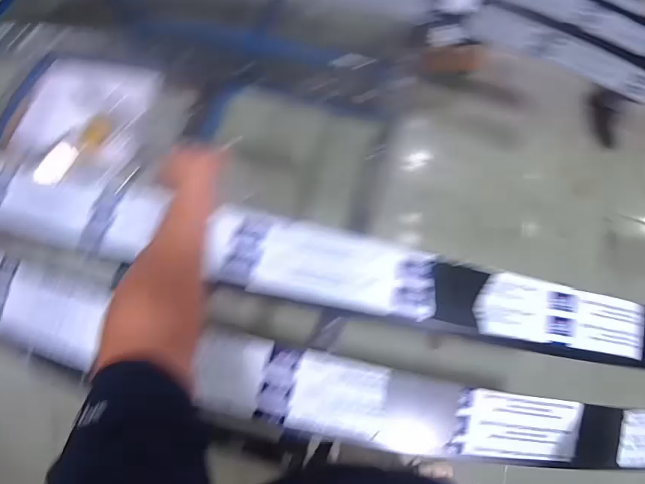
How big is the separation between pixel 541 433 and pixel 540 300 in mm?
210

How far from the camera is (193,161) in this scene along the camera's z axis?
600 mm

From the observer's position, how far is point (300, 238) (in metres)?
0.682

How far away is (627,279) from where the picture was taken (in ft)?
5.242

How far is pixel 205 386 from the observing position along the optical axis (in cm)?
59.4

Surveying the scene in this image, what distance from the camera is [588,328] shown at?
64.2 cm

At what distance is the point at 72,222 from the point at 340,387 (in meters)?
0.489

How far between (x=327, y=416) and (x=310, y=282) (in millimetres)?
191

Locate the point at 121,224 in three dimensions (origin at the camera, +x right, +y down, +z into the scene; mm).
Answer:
(-325, -30, 692)

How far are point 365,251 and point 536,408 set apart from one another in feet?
1.157

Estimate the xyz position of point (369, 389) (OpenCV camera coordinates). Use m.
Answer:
(0.062, 0.203, 0.610)

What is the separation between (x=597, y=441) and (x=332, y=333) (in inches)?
18.36

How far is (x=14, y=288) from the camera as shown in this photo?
0.633 m

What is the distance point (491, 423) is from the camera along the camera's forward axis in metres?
0.595

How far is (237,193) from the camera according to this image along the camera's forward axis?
1474 millimetres

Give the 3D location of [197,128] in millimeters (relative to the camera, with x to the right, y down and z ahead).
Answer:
(-248, -222, 866)

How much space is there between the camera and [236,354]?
614 mm

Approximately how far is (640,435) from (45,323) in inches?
38.72
